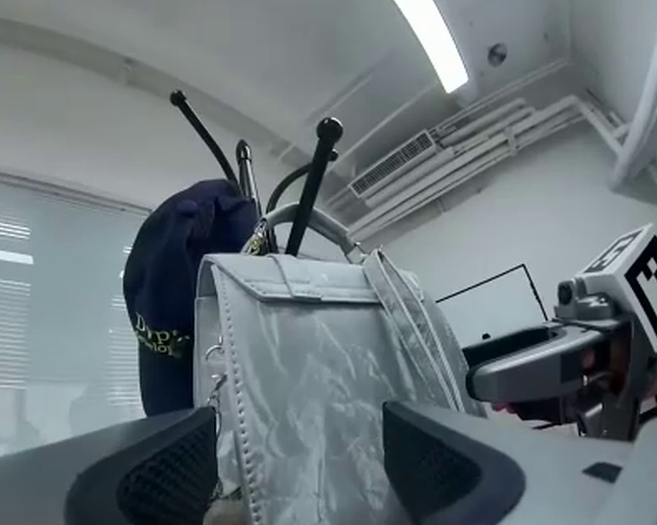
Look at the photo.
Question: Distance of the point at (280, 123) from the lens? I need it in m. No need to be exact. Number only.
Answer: 1.9

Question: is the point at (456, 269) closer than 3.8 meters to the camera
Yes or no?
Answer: yes

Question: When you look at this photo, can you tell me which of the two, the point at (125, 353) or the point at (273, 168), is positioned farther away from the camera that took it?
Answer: point at (273, 168)

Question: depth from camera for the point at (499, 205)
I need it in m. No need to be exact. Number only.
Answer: 2.0

